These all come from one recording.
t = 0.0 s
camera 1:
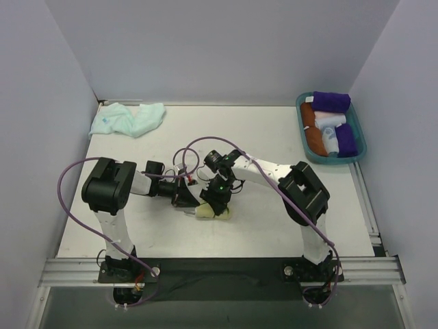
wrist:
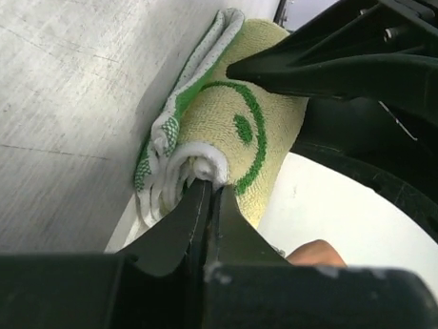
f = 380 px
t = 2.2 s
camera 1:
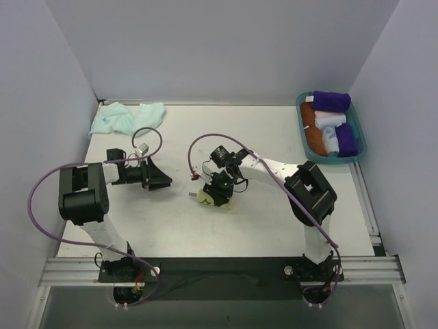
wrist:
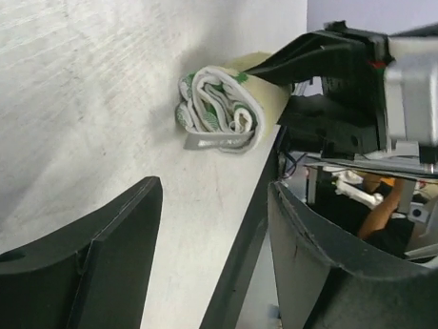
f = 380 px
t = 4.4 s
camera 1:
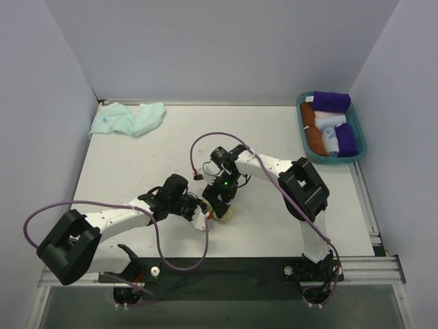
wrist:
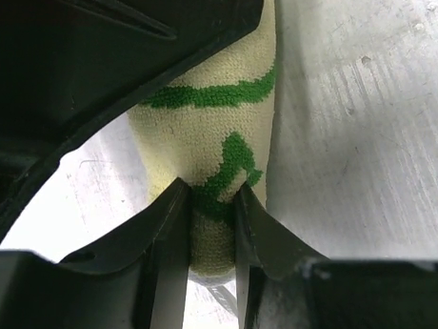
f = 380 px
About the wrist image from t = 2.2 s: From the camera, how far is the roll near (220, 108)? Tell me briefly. The roll near (220, 108) sits 24.5 centimeters from the camera.
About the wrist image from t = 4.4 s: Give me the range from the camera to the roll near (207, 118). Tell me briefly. The roll near (207, 118) has a depth from the camera of 12.8 centimeters.
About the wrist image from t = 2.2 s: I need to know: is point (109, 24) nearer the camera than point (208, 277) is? Yep.
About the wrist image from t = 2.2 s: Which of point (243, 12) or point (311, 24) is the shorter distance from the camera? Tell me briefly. Of point (243, 12) and point (311, 24), the lower depth value goes to point (243, 12).
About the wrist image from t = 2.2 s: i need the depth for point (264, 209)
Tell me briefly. From where the picture was taken, point (264, 209) is about 58.3 centimeters away.
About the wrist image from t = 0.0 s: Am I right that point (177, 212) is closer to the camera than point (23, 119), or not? Nope.
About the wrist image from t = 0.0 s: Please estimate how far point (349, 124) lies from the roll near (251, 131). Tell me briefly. The distance from point (349, 124) to the roll near (251, 131) is 6.1 centimeters.
